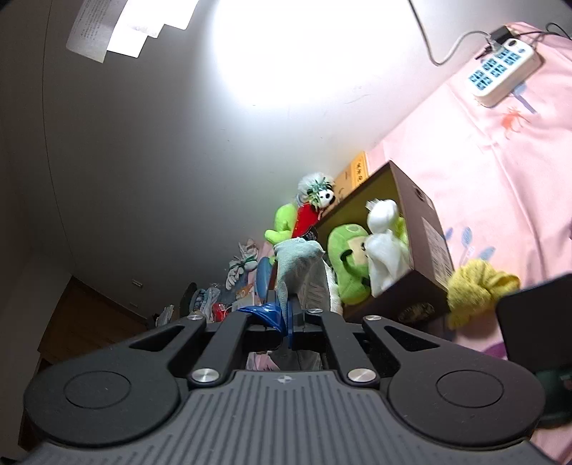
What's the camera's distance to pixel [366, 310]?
Approx. 267 mm.
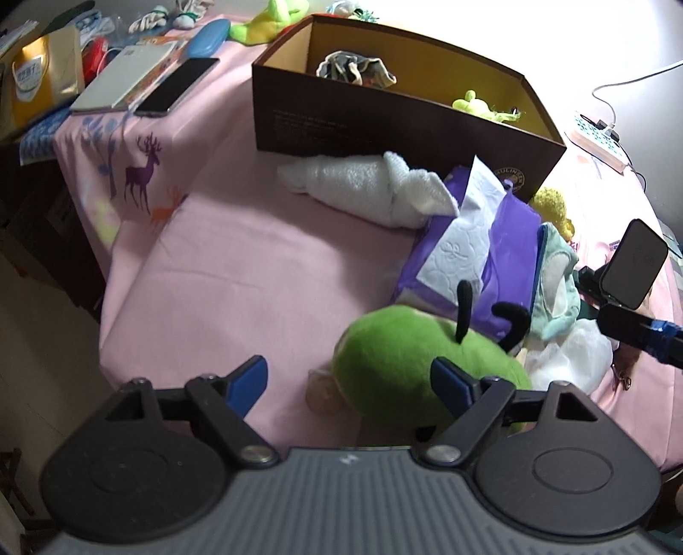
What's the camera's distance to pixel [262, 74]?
Approx. 235 mm.
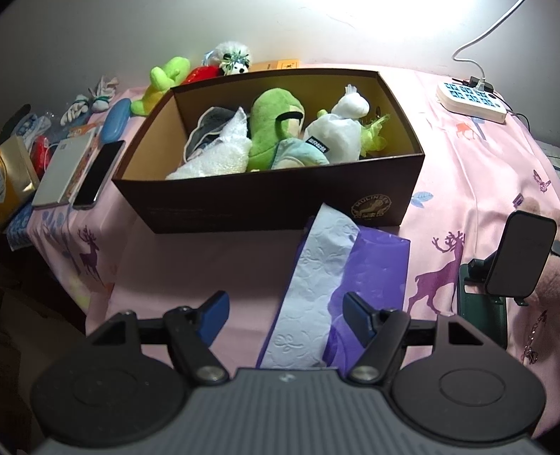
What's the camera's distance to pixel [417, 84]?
Approx. 486 mm.
